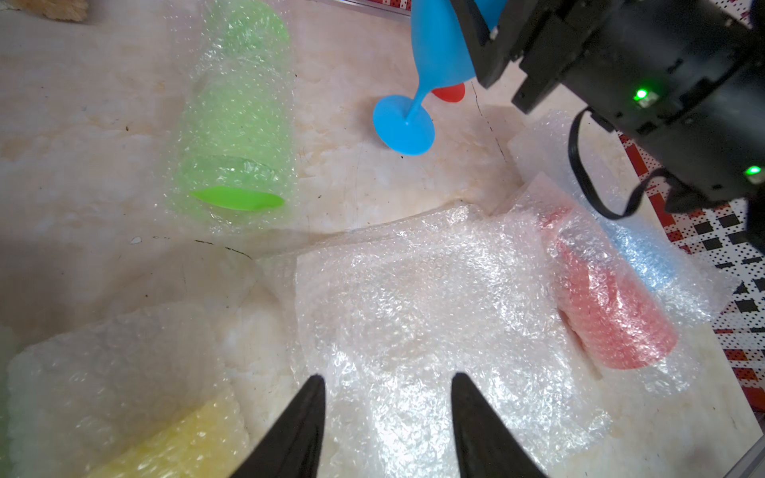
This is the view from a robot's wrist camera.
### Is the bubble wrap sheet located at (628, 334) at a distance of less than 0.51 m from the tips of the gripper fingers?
Yes.

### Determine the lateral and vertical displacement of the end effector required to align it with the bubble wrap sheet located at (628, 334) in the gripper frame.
Right by 0.251 m, then down by 0.123 m.

